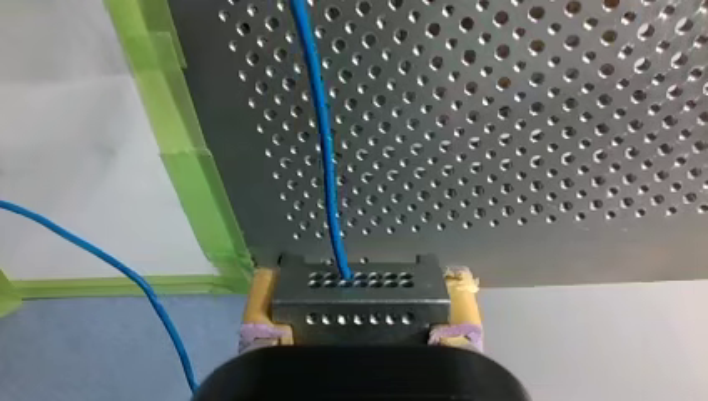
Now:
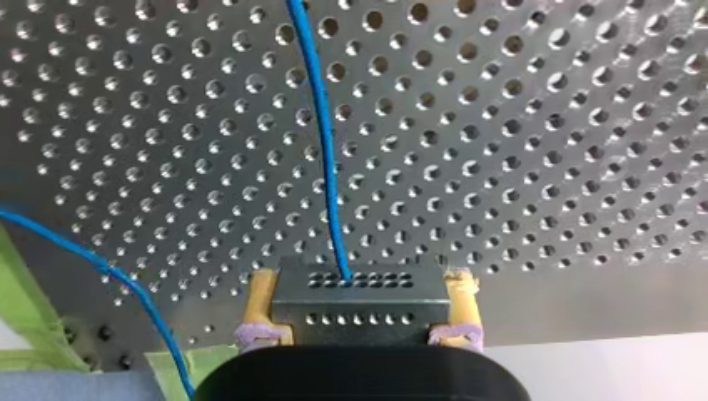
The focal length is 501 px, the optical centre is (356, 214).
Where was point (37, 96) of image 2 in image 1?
[267, 71]
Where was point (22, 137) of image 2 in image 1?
[249, 103]
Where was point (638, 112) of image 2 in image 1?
out of view
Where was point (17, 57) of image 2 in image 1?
[258, 41]
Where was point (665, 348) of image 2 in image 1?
out of view
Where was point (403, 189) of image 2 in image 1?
[542, 146]
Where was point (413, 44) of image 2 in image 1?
[566, 29]
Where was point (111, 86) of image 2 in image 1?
[324, 63]
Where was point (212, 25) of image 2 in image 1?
[411, 17]
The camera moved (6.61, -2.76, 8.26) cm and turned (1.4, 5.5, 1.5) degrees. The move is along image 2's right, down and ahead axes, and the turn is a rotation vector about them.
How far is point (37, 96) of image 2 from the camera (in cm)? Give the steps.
In image 1: (267, 71)
Lens distortion: small
Without the rotation = (267, 71) rotated by (-1.4, -5.5, -1.5) degrees = (213, 84)
Shift in x = 213 - 37 = 176 px
Pixels from centre = 213 - 356 = -143 px
Depth = (focal length * move right - pixels from centre * move ahead) / shift = (501 * 6.61 - (-143) * 8.26) / 176 = (3311.61 - (-1181.18)) / 176 = 4492.79 / 176 = 25.5 cm
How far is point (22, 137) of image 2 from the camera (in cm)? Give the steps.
In image 1: (249, 103)
Lens distortion: small
Without the rotation = (249, 103) rotated by (-1.4, -5.5, -1.5) degrees = (195, 117)
Shift in x = 195 - 22 = 173 px
Pixels from centre = 195 - 356 = -161 px
Depth = (focal length * move right - pixels from centre * move ahead) / shift = (501 * 6.61 - (-161) * 8.26) / 173 = (3311.61 - (-1329.86)) / 173 = 4641.47 / 173 = 26.8 cm
